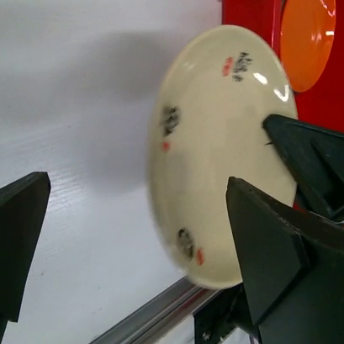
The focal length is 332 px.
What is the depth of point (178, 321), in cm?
44.3
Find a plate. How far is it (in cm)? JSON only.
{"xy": [216, 150], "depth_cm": 20.8}
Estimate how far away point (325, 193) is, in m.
0.232
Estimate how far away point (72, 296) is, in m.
0.322
